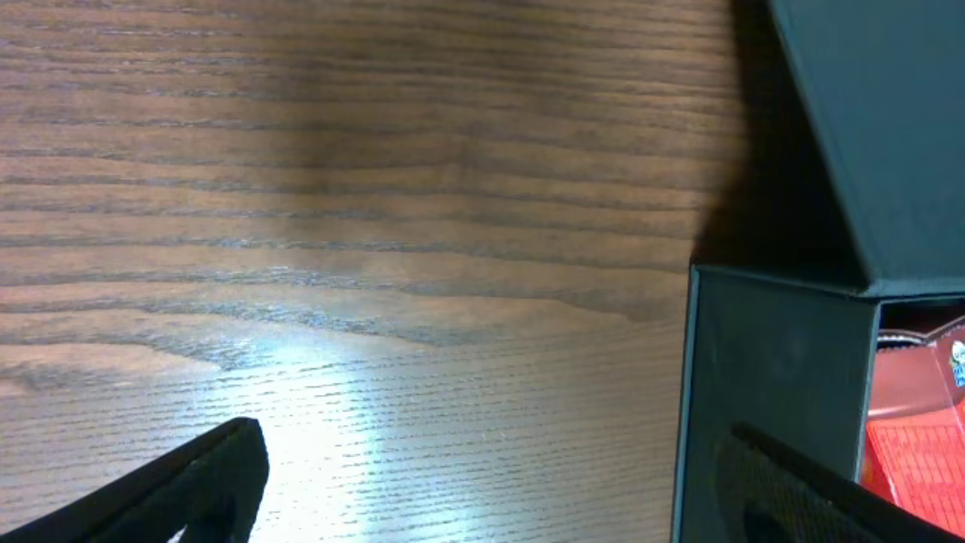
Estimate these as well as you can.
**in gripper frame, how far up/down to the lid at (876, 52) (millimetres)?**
The gripper should go 67 mm up.

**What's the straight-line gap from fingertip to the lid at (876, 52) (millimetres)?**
About 184 mm straight-line.

